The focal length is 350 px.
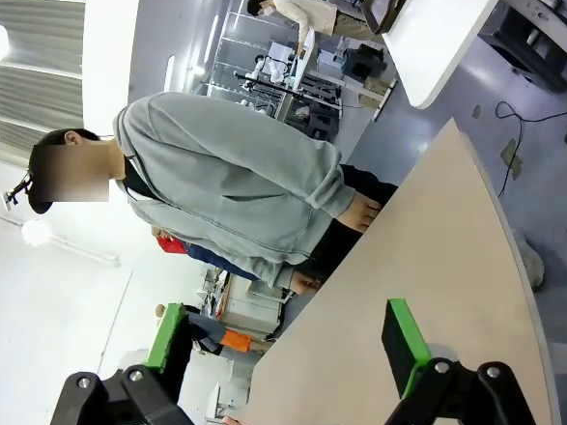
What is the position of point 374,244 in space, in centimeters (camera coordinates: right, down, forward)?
(16.3, 5.8, 61.5)

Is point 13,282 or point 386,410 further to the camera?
point 13,282

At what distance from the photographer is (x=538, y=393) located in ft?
0.658

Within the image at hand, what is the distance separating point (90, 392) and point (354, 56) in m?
2.987

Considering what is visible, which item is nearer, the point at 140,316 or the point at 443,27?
the point at 443,27

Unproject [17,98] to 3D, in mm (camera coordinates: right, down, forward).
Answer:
(-3035, -1309, 3020)

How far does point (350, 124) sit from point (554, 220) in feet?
8.565

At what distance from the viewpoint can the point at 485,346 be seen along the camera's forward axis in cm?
28.4

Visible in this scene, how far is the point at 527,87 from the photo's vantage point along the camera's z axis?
3.950 feet

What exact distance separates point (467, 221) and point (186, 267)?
5.118m

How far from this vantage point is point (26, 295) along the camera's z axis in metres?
3.918

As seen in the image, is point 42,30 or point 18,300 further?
point 18,300

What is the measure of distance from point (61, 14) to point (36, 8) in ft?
1.112

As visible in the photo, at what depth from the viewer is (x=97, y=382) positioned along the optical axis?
0.081 m

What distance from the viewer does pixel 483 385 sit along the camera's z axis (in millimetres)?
80

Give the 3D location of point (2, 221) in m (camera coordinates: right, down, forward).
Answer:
(-4.417, 0.126, 4.234)

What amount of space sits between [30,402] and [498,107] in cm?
554.5

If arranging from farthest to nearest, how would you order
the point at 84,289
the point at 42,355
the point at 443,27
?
the point at 84,289, the point at 42,355, the point at 443,27

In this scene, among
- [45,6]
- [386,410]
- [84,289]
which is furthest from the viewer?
[84,289]

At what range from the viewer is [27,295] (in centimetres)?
392.2

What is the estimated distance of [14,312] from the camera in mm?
3714

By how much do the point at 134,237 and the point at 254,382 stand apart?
13.466 ft

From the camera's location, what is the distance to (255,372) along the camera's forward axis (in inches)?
49.48
